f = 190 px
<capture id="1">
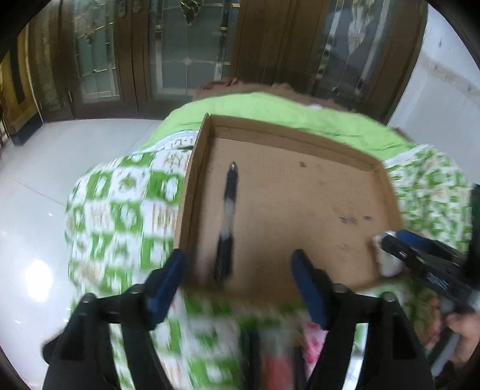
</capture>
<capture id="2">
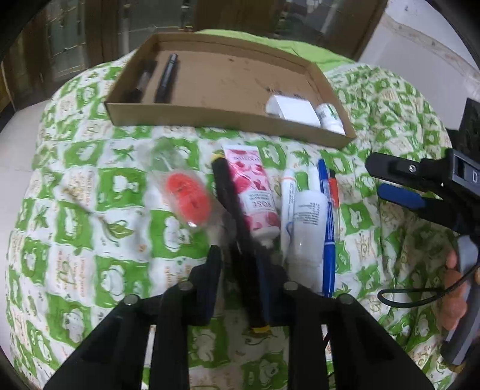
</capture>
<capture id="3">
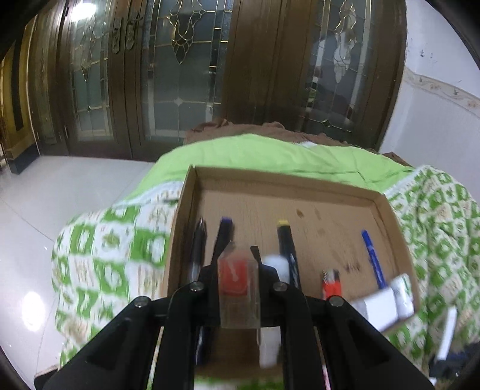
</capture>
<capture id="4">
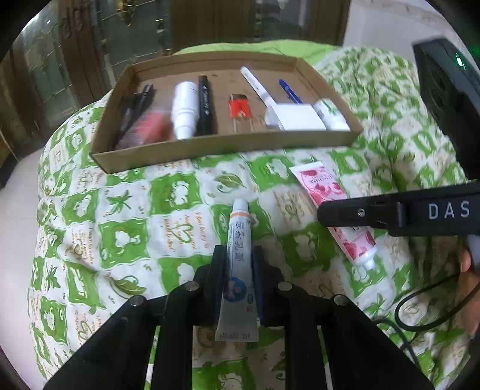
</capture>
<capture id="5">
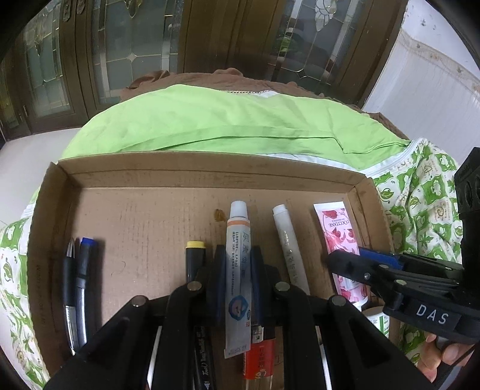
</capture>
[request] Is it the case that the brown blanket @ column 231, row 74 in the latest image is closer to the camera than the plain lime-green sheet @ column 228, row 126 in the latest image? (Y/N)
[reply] N
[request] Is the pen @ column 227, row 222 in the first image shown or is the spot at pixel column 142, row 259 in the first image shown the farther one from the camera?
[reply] pen @ column 227, row 222 in the first image shown
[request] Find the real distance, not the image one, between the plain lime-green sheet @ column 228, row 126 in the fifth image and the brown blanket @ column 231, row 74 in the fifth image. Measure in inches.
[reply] 12.5
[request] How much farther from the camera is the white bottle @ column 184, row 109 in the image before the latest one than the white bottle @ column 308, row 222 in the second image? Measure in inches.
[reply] 1.2
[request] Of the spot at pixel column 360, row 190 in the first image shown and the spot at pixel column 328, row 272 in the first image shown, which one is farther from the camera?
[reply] spot at pixel column 360, row 190 in the first image shown
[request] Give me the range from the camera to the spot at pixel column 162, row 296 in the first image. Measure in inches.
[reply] 2.9
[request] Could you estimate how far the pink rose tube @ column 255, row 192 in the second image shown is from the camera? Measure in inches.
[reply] 5.8
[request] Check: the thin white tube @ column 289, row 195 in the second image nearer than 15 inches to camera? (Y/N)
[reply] Y
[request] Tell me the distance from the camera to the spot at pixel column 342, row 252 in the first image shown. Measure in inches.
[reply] 7.6
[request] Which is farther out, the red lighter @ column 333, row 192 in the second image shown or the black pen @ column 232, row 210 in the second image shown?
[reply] red lighter
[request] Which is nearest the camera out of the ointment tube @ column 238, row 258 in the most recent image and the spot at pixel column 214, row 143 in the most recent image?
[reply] ointment tube @ column 238, row 258 in the most recent image
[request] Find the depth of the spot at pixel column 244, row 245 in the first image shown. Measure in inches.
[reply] 7.2
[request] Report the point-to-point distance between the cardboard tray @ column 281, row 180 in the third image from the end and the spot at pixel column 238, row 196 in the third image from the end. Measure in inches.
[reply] 2.3
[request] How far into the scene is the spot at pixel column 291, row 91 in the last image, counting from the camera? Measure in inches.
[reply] 14.3
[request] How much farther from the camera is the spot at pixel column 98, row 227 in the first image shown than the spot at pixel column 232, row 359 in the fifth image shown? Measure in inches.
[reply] 3.2
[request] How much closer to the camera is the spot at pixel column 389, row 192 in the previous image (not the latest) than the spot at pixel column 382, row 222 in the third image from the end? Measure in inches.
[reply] 3.0
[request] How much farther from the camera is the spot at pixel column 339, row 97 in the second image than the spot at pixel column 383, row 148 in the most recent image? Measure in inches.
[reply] 2.6
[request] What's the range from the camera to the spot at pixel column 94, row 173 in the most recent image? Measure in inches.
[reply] 4.5
